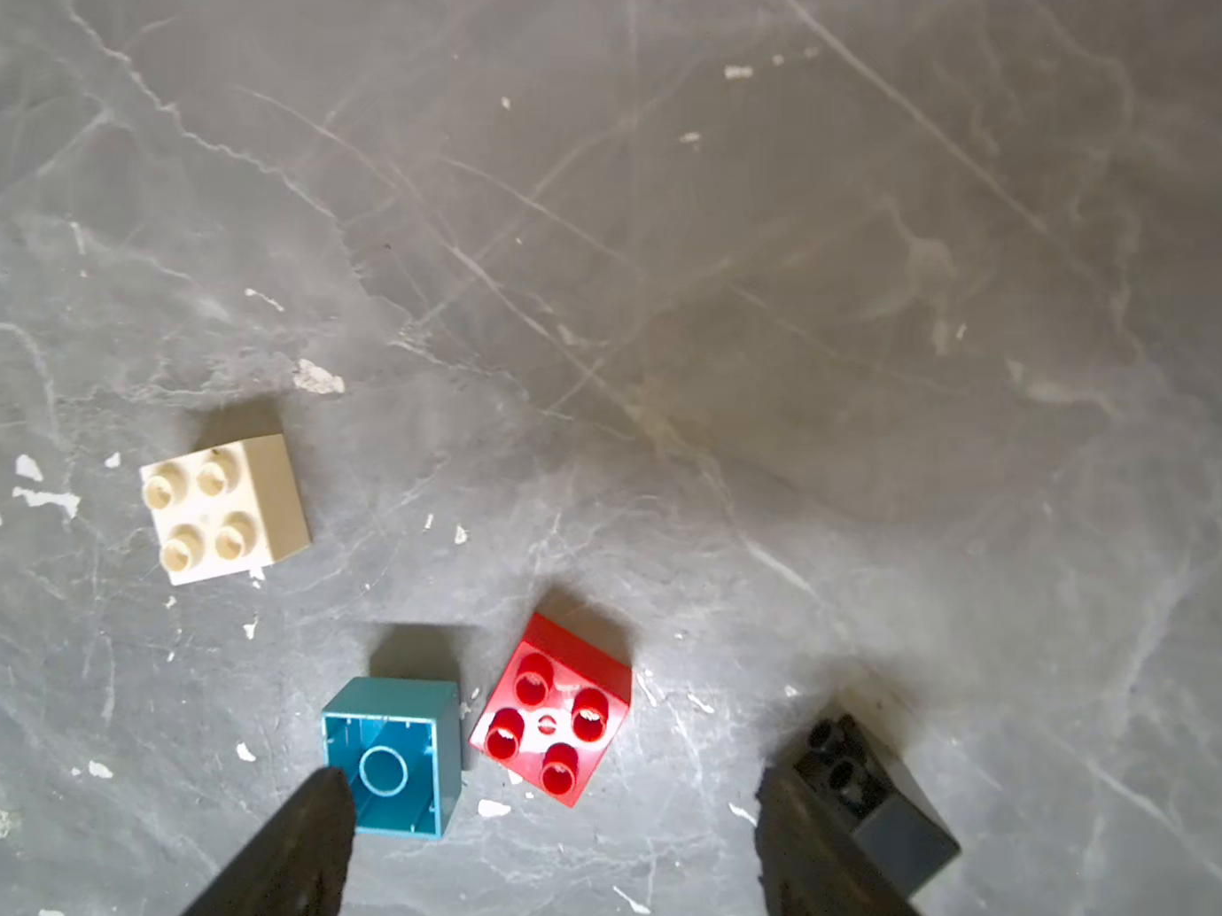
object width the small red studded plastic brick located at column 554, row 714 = 31 millimeters.
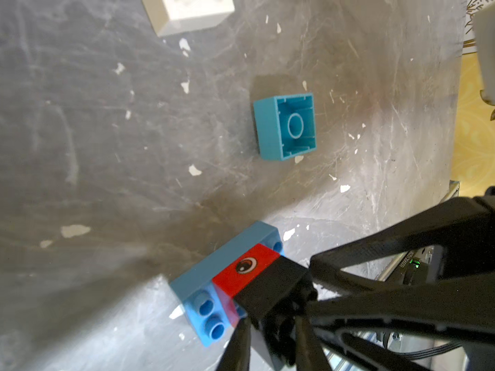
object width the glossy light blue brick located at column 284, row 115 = 35 millimeters.
